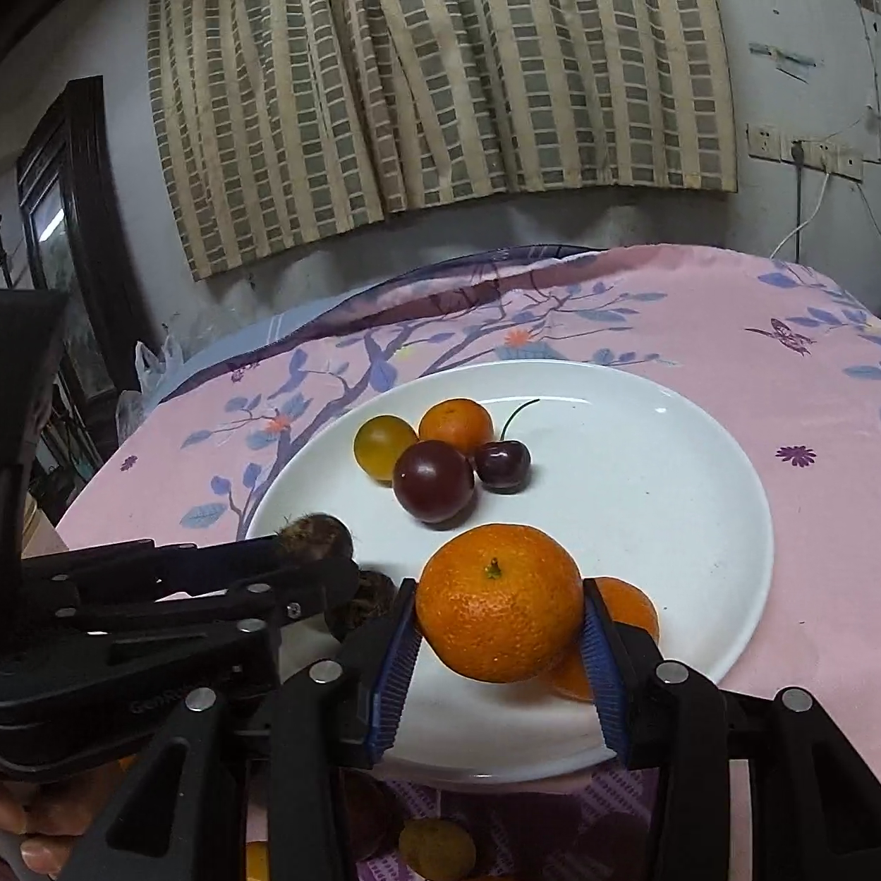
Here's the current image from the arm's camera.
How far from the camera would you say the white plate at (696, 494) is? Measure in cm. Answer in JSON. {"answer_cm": 20.5}
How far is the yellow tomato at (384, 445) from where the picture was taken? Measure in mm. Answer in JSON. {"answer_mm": 236}
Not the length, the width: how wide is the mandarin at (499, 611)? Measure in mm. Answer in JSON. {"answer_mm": 41}
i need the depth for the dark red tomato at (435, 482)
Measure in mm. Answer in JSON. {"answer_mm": 206}
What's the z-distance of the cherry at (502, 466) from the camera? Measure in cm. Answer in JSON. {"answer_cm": 22.5}
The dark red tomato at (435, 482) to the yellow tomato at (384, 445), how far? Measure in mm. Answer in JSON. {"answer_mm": 50}
